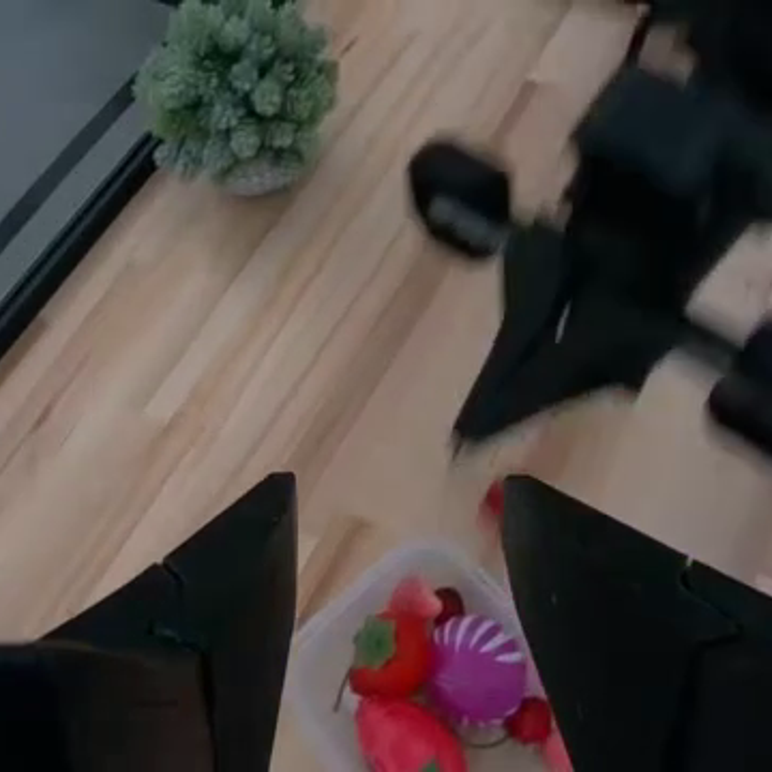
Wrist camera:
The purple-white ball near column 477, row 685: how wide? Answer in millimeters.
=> 45 millimeters
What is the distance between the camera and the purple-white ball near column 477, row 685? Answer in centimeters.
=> 34.5 centimeters
